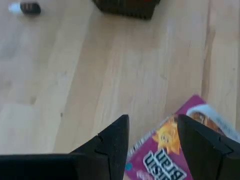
Q1. From the camera, how far is the box seen at (168, 140)? Measure in centimetres. Leave out the unit.
A1. 17.0

Q2. Find the gripper displacement, left-right and up-down in the camera view, that aligns it with the box seen at (168, 140). Measure in centimetres.
A2. 2.2 right, 5.1 down

